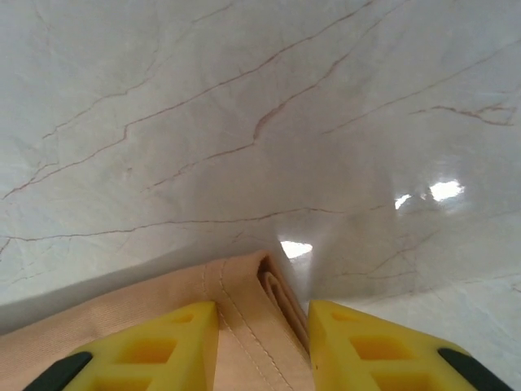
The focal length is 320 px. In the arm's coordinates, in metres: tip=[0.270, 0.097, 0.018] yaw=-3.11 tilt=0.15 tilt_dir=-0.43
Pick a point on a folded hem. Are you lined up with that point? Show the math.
Folded hem: at (244, 301)
Where the gripper would land: (261, 317)
Error right in the image ≈ -0.005 m
Error up in the image ≈ 0.007 m
Image right, in the arm's axes = (cos(yaw), sin(yaw)) = (cos(-3.11), sin(-3.11)) = (-1.000, -0.032)
Image up, in the arm's axes = (-sin(yaw), cos(yaw)) = (0.032, -1.000)
Move = error right × image right + error up × image up = -0.005 × (-1.000, -0.032) + 0.007 × (0.032, -1.000) = (0.005, -0.007) m
Goal = tip + move = (0.270, 0.097) + (0.005, -0.007) = (0.275, 0.090) m
Distance to move = √(0.005² + (-0.007)²) = 0.009 m
Lined up (within 0.02 m)? 0.009 < 0.02, so yes
